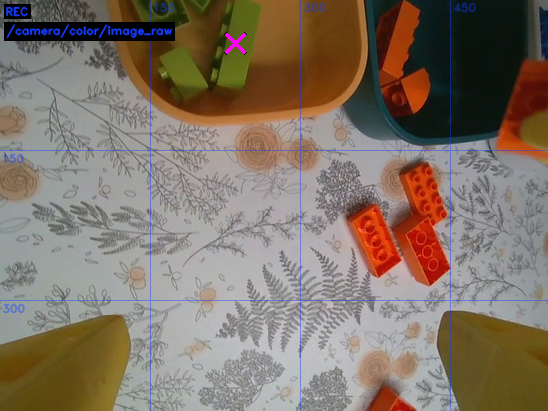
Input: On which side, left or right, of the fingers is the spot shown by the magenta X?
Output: left
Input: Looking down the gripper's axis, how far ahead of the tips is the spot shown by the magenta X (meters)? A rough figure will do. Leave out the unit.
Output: 0.19
